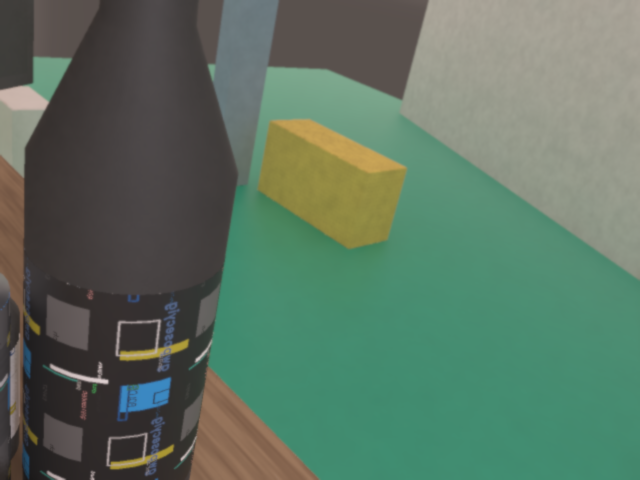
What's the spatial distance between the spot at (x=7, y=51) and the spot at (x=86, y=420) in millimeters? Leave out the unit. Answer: 421
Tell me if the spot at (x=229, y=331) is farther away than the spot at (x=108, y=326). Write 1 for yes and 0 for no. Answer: 1
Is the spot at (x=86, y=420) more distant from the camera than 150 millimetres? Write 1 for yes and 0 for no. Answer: 1
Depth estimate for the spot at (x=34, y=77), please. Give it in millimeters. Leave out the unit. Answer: 3928
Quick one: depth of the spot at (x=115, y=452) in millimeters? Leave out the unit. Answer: 247
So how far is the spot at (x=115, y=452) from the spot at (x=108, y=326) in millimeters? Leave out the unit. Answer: 60
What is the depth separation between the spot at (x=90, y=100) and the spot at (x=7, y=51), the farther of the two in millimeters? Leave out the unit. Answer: 341
